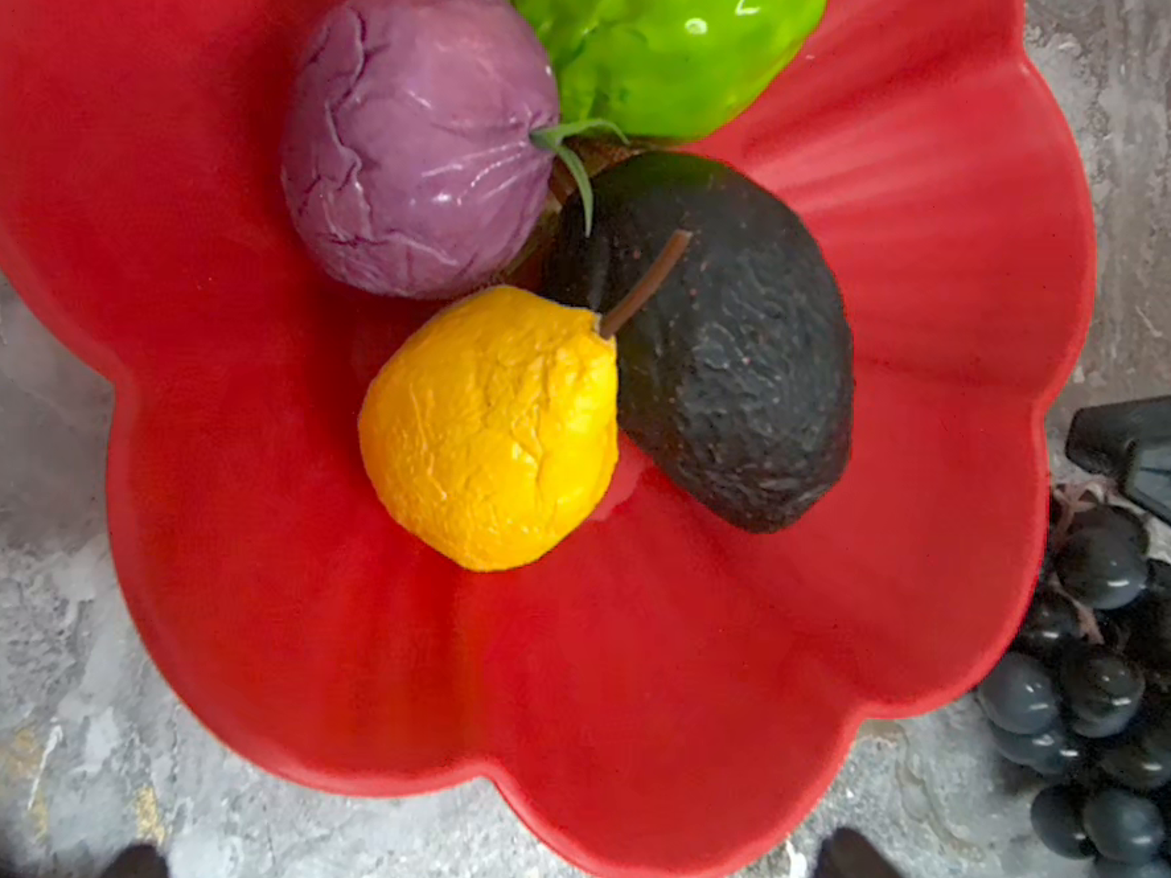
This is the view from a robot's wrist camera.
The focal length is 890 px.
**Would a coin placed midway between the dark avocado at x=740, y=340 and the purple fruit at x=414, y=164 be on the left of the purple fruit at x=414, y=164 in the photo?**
No.

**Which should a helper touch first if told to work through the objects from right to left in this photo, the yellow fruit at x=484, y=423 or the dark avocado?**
The dark avocado.

